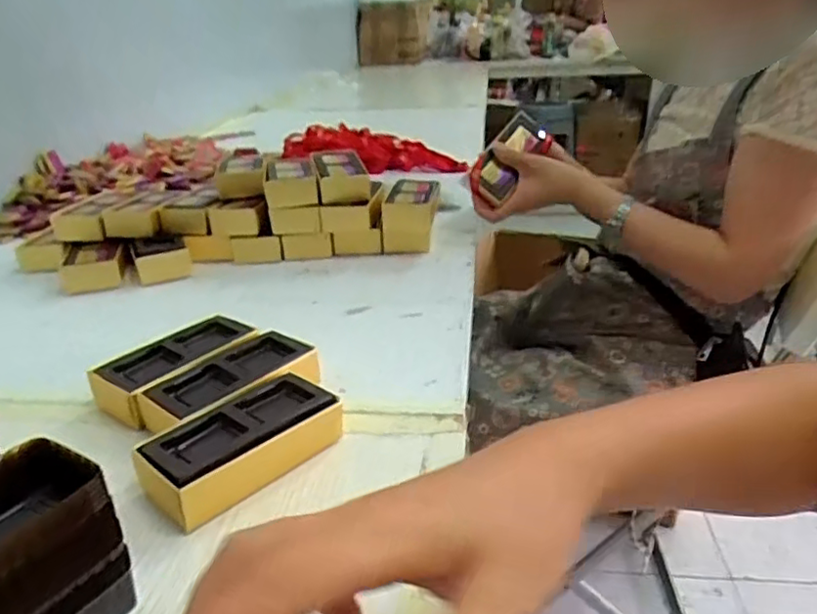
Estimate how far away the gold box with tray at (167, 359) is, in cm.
49.8
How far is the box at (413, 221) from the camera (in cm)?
79.0
